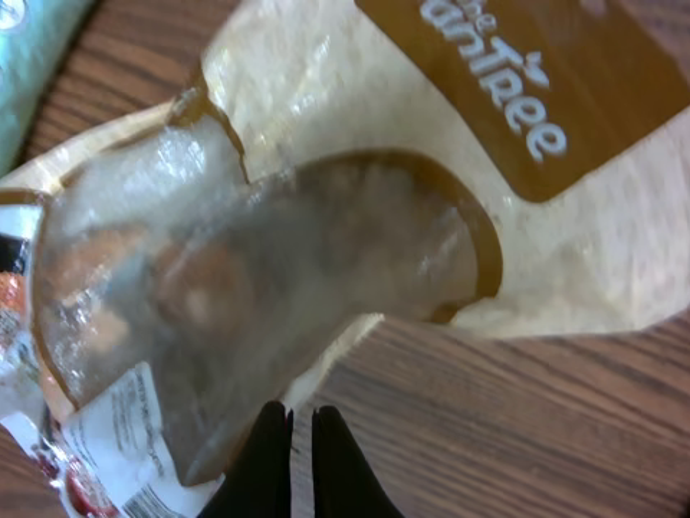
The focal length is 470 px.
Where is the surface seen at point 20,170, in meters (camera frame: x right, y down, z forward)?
(-0.106, -0.029, 0.145)

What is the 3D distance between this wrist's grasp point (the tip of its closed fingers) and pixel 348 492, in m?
0.035

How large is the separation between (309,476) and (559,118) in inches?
5.42

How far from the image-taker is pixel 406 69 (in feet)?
0.347

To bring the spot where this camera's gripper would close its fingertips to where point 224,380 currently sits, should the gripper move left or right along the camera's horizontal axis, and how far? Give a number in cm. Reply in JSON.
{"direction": "left", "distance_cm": 2.8}

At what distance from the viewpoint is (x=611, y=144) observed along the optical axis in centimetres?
10.7

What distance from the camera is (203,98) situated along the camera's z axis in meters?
0.125

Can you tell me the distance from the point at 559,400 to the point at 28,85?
20.0cm

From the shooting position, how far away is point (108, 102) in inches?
6.05

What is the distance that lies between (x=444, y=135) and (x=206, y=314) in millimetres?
80

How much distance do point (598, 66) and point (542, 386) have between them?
0.099 meters

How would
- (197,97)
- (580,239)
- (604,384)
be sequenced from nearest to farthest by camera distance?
(580,239) → (197,97) → (604,384)

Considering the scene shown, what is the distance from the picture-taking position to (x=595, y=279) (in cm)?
10.8

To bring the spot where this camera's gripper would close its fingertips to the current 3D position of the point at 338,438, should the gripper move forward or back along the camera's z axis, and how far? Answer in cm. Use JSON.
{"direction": "back", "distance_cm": 1.9}

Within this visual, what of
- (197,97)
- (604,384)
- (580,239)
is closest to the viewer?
(580,239)

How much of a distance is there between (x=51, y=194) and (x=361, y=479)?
0.138 m

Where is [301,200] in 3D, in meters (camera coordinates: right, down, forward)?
(-0.011, -0.015, 0.120)

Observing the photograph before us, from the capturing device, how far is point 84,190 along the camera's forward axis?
0.143 m

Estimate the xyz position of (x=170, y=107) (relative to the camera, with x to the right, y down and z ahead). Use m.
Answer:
(-0.053, -0.046, 0.137)

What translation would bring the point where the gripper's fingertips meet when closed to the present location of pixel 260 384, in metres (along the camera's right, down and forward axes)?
(-0.017, 0.001, 0.034)

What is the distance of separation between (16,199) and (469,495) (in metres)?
0.182

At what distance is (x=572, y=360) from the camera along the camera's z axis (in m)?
0.158

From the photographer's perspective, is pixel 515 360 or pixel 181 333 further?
pixel 515 360

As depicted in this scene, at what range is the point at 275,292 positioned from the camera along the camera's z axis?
12.6 cm

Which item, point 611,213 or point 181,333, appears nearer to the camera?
point 611,213

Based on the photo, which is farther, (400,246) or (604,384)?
(604,384)

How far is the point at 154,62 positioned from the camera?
15.2 cm
